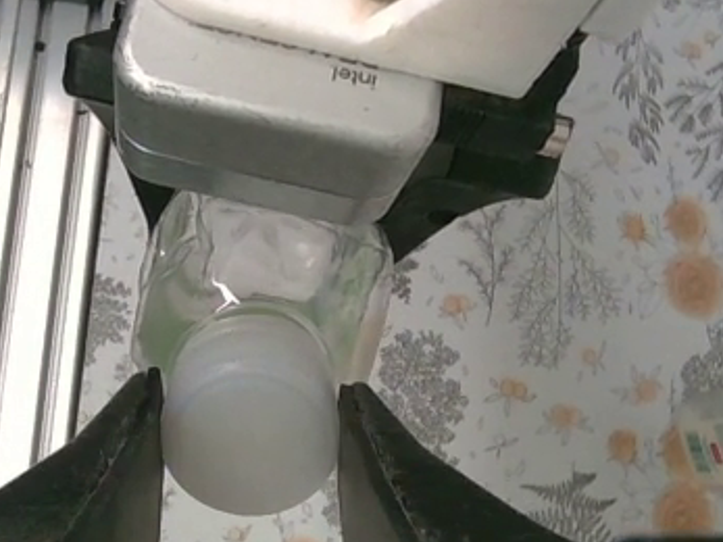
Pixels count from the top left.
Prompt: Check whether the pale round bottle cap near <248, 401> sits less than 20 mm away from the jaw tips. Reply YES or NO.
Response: YES

